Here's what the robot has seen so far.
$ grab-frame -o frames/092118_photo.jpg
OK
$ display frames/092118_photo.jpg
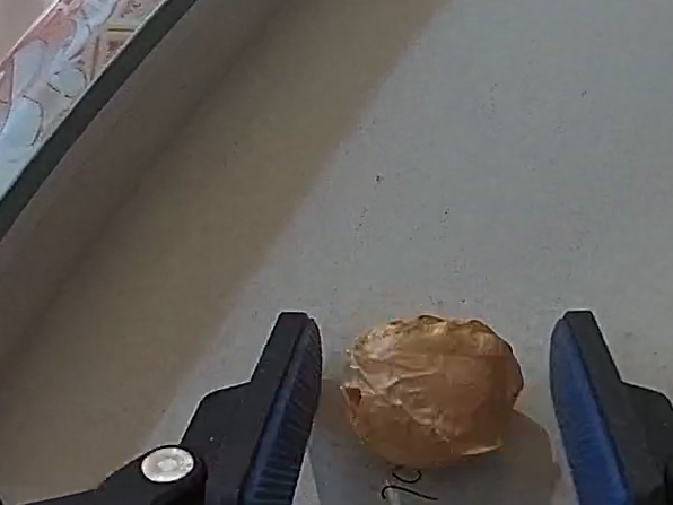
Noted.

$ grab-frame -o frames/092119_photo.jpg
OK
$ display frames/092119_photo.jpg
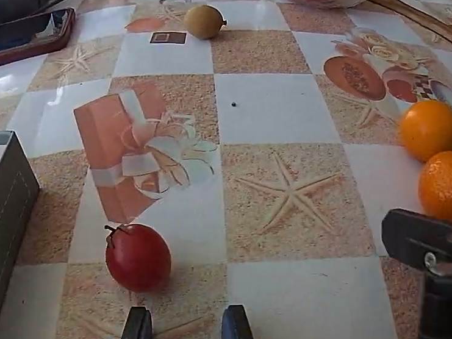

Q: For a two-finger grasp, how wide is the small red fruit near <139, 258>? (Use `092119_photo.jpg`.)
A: roughly 0.023 m
